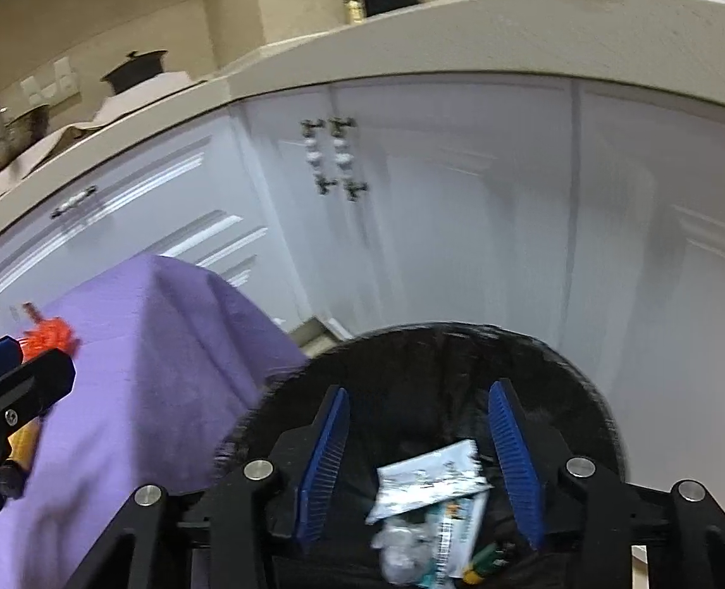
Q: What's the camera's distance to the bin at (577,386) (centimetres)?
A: Its depth is about 22.9 cm.
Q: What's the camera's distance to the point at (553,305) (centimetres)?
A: Its depth is about 34.7 cm.
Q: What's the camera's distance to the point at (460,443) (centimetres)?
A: Its depth is about 35.4 cm.
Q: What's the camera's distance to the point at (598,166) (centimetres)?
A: Its depth is about 23.7 cm.
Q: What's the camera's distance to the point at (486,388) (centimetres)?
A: Its depth is about 31.3 cm.
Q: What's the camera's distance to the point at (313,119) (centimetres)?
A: Its depth is about 52.0 cm.
